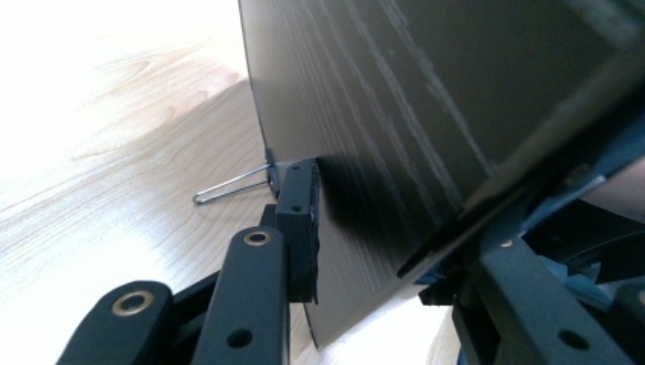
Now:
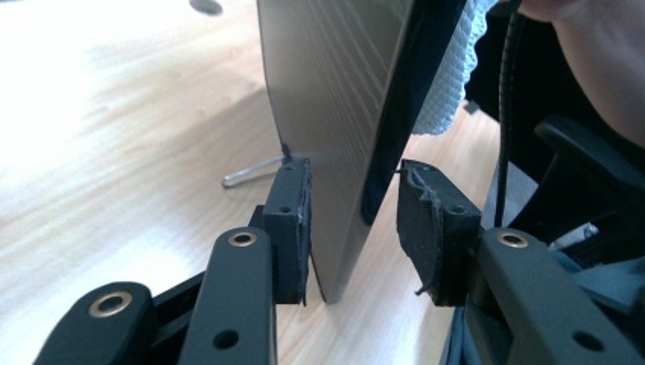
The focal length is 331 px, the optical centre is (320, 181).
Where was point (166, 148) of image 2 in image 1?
[125, 153]
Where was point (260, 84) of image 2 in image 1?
[243, 74]
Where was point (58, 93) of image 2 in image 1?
out of view
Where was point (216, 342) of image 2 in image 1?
on the gripper
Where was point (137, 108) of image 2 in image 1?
[92, 103]
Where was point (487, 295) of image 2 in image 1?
on the gripper
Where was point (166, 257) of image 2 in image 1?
hidden
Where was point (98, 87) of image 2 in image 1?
[42, 75]
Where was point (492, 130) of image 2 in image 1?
hidden
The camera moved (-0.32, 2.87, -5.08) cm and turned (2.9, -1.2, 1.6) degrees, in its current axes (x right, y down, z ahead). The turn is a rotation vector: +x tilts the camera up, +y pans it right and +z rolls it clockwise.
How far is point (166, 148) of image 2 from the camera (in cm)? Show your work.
Match in image 1: (125, 153)
Lens distortion: small
Corrected for the turn = (125, 153) rotated by (-2.9, 1.2, -1.6) degrees = (134, 175)
Parallax in x = 134 - 166 = -32 px
Pixels from centre = 134 - 320 = -186 px
Depth = (focal length · move right - pixels from centre · move ahead) / parallax = (331 · (-0.32) - (-186) · (-5.08)) / (-32) = (-105.92 - 944.88) / (-32) = -1050.8 / (-32) = 32.8 cm
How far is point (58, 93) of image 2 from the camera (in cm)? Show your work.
Match in image 1: out of view, so can't triangulate
Estimated depth ≈ 32.4 cm
